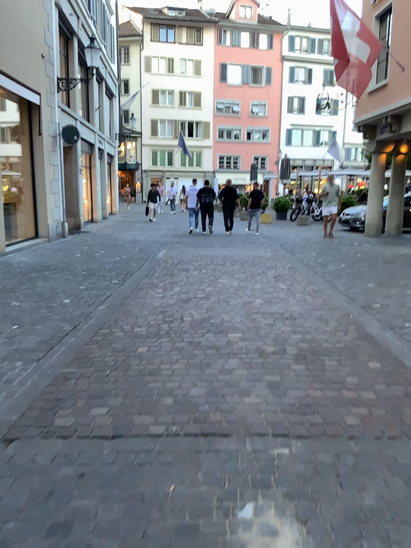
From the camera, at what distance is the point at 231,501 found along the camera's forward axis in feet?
6.08

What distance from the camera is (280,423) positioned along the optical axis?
98.6 inches

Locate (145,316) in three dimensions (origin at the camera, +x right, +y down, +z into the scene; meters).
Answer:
(-0.61, 0.51, 4.70)

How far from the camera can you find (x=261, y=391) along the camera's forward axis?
2.90m

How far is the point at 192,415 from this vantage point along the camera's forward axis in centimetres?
260

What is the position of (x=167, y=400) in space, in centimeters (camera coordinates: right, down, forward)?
(-23, 82, 280)

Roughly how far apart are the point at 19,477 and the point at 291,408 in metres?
1.49

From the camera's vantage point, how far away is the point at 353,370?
3285mm

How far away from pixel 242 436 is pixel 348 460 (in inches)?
21.1

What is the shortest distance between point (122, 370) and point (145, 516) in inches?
62.6

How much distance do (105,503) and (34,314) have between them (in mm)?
3203

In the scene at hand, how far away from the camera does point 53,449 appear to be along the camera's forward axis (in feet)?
7.42

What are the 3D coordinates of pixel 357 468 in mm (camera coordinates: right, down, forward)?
(703, 924, 2084)

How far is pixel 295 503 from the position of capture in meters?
1.83

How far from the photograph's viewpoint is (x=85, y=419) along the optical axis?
2.57 meters

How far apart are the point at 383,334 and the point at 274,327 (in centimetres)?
100

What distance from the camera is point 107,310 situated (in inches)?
196
